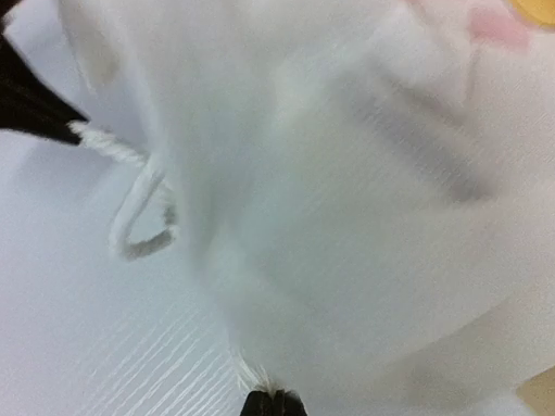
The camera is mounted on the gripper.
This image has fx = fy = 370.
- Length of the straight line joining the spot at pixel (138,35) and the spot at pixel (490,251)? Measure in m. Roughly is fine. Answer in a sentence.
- In the real scene, the spot at pixel (138,35) and the spot at pixel (490,251) are separated by 0.23 meters, point to point.
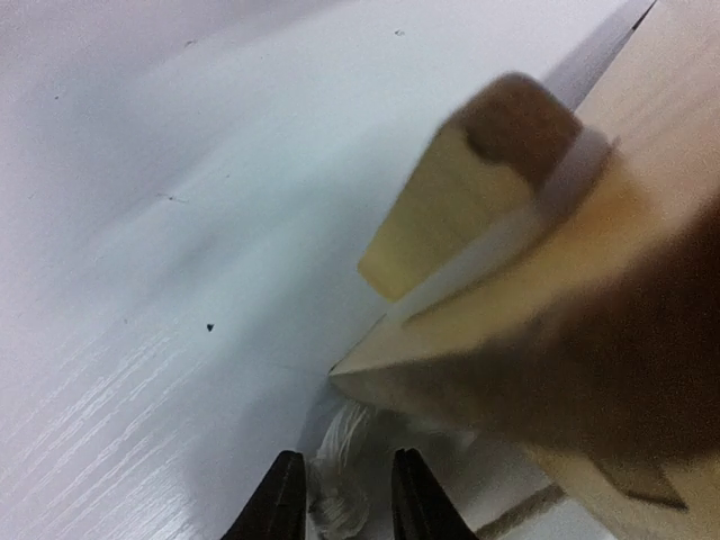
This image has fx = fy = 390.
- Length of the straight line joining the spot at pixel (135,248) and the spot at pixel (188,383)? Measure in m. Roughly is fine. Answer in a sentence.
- In the real scene, the spot at pixel (135,248) and the spot at pixel (188,383) are separated by 0.04 meters, point to point.
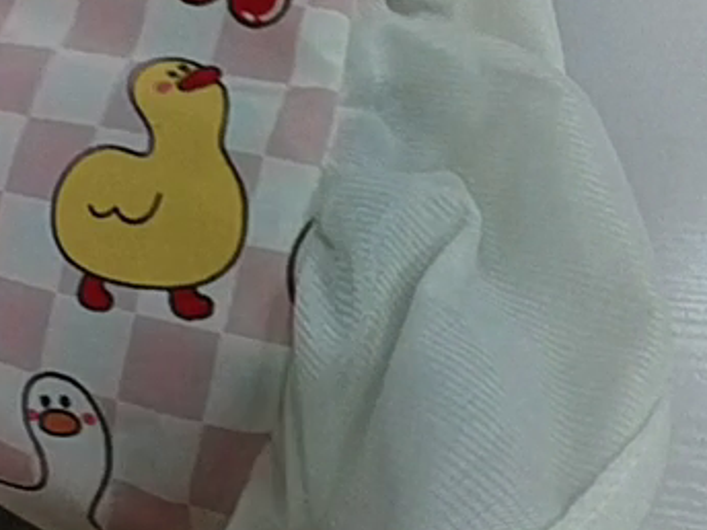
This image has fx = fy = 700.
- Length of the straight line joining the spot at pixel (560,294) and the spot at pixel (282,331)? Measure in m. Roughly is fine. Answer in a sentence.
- In the real scene, the spot at pixel (560,294) and the spot at pixel (282,331) are separated by 0.05 meters, point to point.
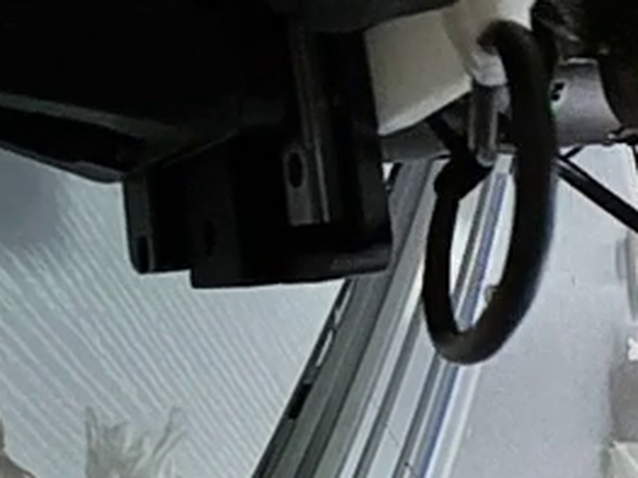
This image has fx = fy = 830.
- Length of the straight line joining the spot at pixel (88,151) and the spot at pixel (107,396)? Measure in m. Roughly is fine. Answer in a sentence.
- In the real scene, the spot at pixel (88,151) and the spot at pixel (107,396) are separated by 0.08 meters, point to point.
